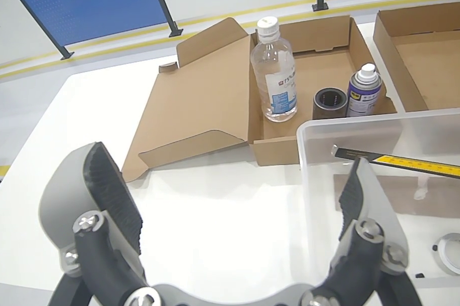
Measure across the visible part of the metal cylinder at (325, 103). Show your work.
Physical size ≈ 4.9 cm
Edge pixels: (313, 103), (346, 103)
Size in pixels = 346 − 313 = 33 px
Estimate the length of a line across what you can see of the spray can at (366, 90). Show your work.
Physical size ≈ 4.3 cm
Edge pixels: (348, 87), (379, 93)
Size in pixels = √((379 − 348)² + (93 − 87)²) = 32 px
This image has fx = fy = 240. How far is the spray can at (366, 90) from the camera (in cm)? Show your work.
Distance = focal length × physical size ÷ size in pixels = 240 × 4.3 ÷ 32 = 32.2 cm
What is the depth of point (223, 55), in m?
0.546
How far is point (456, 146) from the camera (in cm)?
33.0
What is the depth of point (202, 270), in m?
0.337
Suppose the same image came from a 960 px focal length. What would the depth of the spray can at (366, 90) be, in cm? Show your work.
Distance = focal length × physical size ÷ size in pixels = 960 × 4.3 ÷ 32 = 129.0 cm
